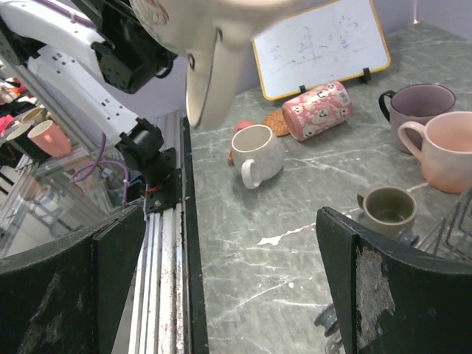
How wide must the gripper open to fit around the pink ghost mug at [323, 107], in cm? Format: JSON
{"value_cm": 8.3}
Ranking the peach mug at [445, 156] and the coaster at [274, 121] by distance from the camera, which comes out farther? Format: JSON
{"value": "coaster"}
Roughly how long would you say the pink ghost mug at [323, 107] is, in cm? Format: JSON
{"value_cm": 12.9}
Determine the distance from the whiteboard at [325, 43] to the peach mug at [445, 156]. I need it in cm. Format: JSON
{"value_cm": 43.4}
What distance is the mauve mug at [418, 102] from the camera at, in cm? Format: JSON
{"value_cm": 50.0}
